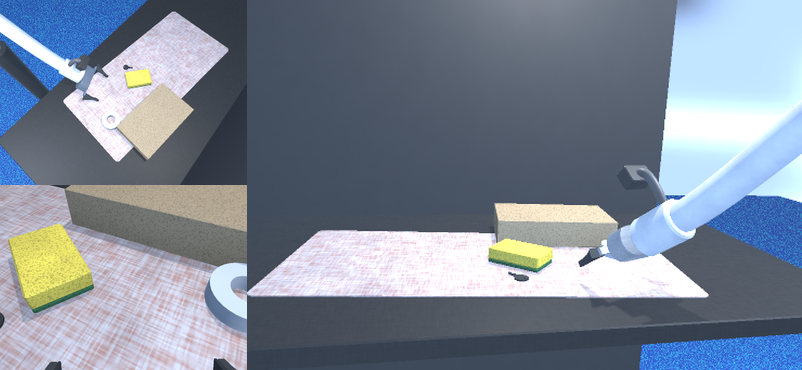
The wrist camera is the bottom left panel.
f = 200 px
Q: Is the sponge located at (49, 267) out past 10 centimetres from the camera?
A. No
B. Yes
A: B
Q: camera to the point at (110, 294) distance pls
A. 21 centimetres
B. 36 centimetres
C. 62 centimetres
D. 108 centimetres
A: A
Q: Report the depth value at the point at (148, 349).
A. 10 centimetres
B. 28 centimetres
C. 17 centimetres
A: C
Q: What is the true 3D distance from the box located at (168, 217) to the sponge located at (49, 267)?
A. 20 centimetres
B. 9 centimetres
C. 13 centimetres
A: C
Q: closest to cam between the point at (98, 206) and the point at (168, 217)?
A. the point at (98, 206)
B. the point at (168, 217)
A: B
